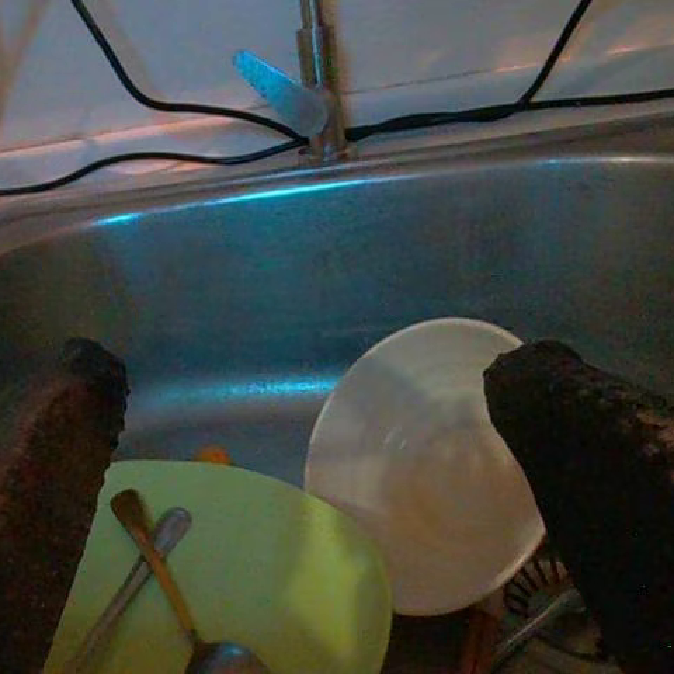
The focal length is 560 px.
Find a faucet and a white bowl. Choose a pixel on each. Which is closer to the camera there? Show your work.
Faucet: at (309, 70), depth ≈ 38.5 cm
White bowl: at (423, 462), depth ≈ 32.9 cm
Compare the depths: 32.9 < 38.5
Closer: white bowl
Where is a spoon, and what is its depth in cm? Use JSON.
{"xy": [173, 594], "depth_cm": 30.4}
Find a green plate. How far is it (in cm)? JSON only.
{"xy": [252, 576], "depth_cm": 30.6}
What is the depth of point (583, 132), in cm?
36.0
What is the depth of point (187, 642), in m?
0.28
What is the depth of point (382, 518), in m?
0.32
